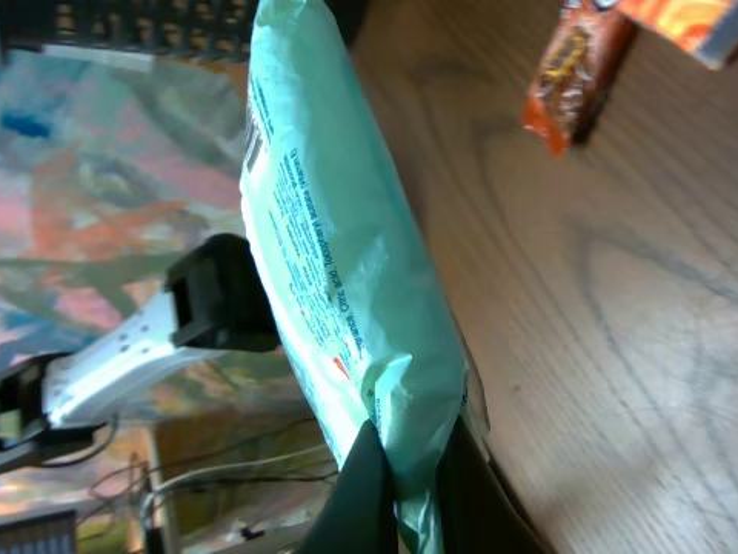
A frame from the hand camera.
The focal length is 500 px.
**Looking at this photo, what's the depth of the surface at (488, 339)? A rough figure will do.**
Roughly 35cm.

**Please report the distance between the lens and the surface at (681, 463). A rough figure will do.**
Roughly 24cm.

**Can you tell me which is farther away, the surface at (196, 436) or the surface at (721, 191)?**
The surface at (196, 436).

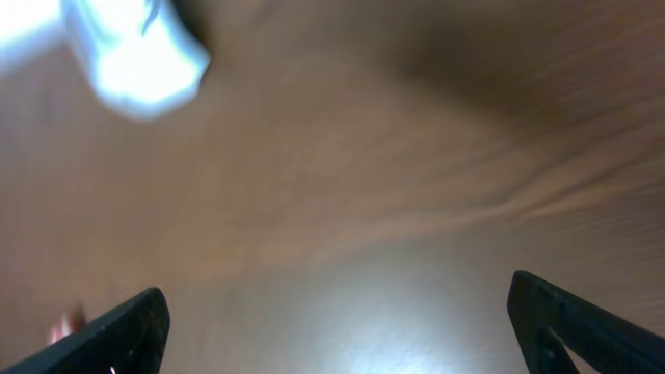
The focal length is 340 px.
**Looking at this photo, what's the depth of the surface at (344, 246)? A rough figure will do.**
Roughly 31cm.

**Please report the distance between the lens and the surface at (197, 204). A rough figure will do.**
Roughly 35cm.

